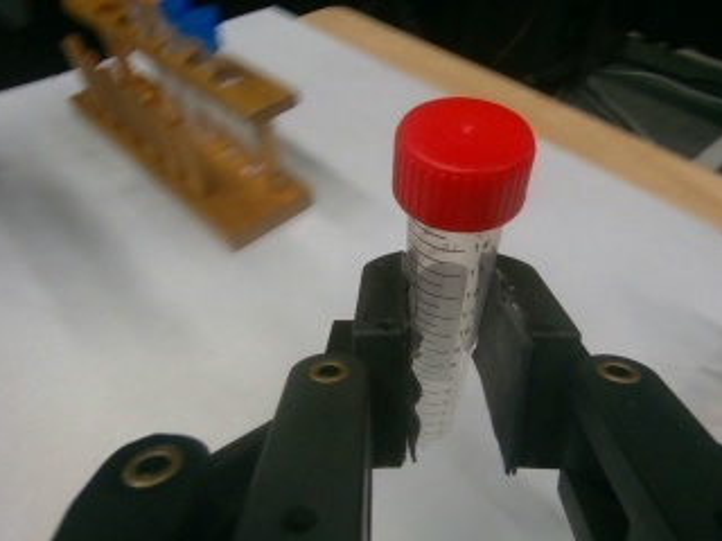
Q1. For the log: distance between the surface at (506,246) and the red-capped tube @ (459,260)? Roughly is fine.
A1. 26cm

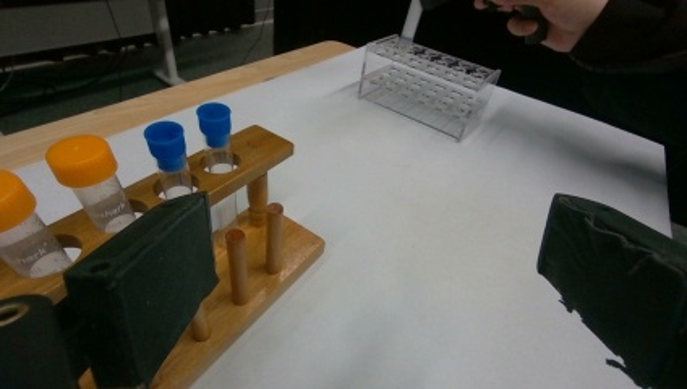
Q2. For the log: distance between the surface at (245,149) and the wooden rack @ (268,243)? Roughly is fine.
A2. 6cm

